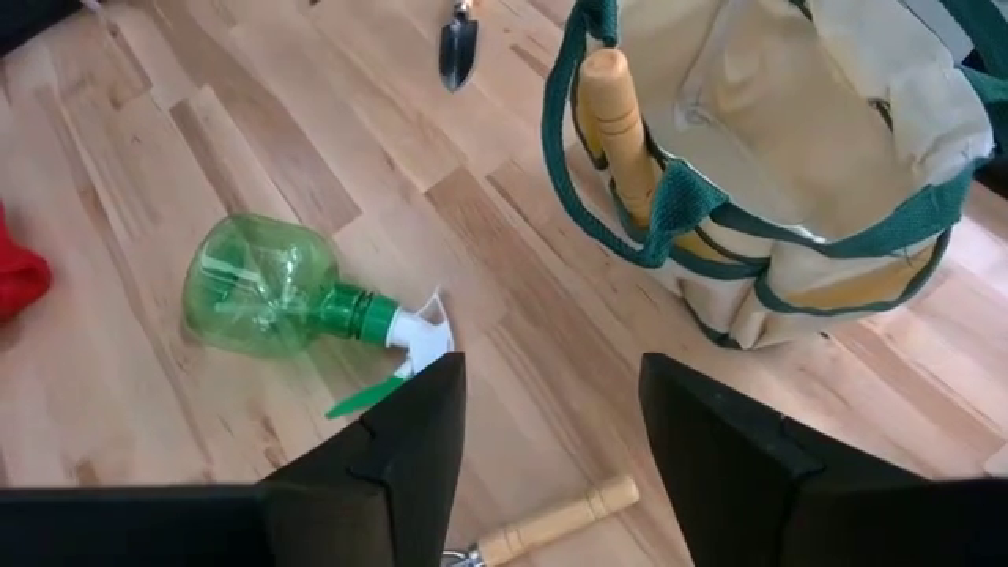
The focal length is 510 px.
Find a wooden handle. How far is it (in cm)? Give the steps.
Position in the image: (607, 79)
Opposite edges: (601, 144), (642, 131)
Size in pixels = √((642 − 601)² + (144 − 131)²) = 43 px
True size ≈ 1.6 cm
Distance = focal length × true size ÷ size in pixels = 510 × 1.6 ÷ 43 = 19.0 cm
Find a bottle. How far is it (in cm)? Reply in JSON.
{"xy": [268, 298], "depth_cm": 29.1}
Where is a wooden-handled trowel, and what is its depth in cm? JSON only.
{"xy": [457, 55], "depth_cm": 43.2}
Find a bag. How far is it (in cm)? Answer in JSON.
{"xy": [821, 118], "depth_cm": 27.9}
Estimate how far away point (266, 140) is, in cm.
43.7
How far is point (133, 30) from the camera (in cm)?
52.6
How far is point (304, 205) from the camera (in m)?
0.404
